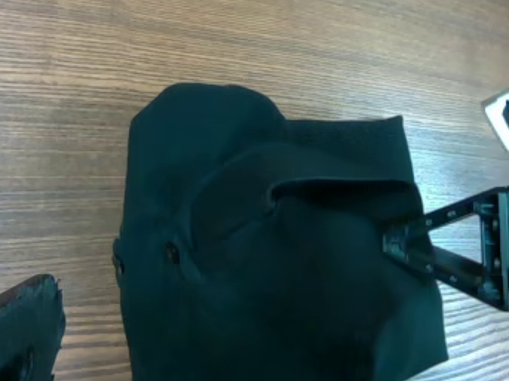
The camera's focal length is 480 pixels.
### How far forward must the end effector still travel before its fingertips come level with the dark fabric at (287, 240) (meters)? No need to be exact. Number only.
0.19

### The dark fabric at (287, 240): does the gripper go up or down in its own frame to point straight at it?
down

